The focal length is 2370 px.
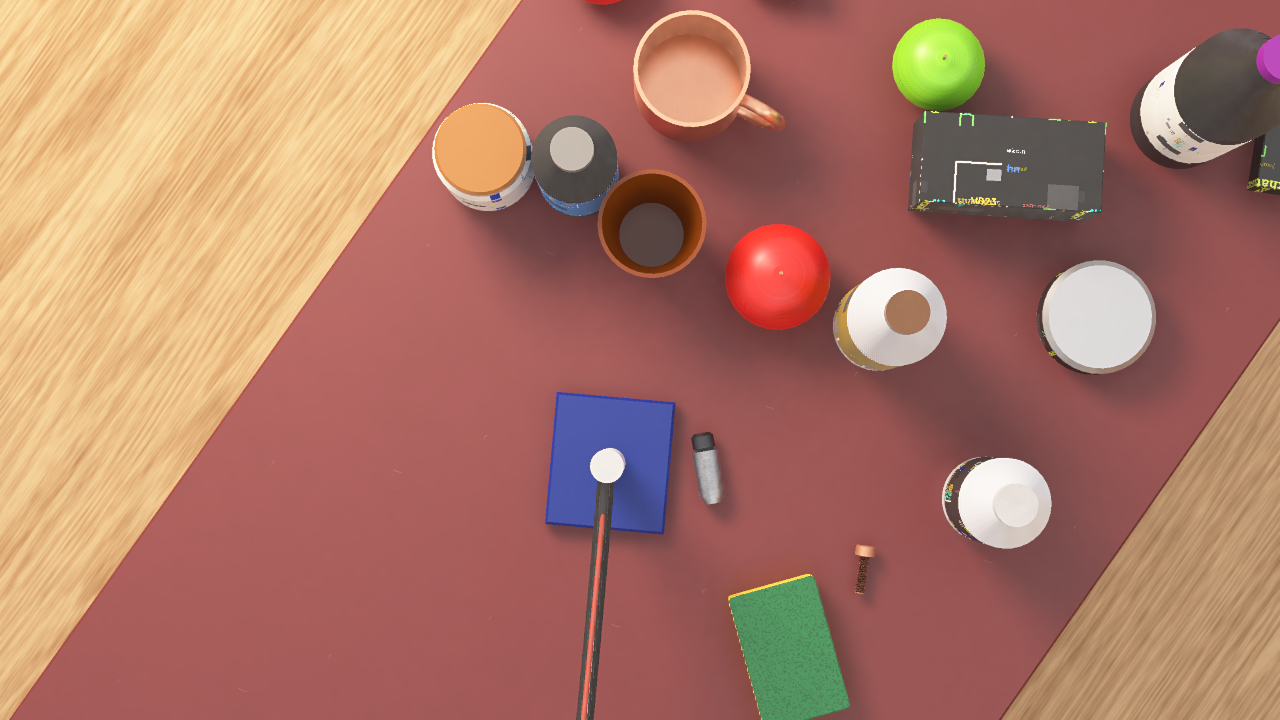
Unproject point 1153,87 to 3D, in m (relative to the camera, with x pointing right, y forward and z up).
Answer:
(0.376, 1.735, 0.199)

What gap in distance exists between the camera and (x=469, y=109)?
170.8 cm

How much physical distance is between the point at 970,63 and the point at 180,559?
700 mm

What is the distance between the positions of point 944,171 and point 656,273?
22.5 centimetres

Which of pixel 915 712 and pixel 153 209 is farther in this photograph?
pixel 153 209

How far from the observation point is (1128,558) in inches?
95.09

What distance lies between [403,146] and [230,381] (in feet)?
0.979

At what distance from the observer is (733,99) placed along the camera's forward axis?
1.803 metres

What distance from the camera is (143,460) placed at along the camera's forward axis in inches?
95.24

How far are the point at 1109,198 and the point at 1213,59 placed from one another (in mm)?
224

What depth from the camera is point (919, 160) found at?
1747mm

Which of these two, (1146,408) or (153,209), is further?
(153,209)

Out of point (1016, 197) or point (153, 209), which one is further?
point (153, 209)

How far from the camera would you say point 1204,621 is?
241.3cm

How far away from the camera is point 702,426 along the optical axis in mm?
1800

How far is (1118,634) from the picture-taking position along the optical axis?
2.413 meters

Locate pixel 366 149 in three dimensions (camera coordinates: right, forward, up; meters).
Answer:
(-0.280, 2.429, 0.216)
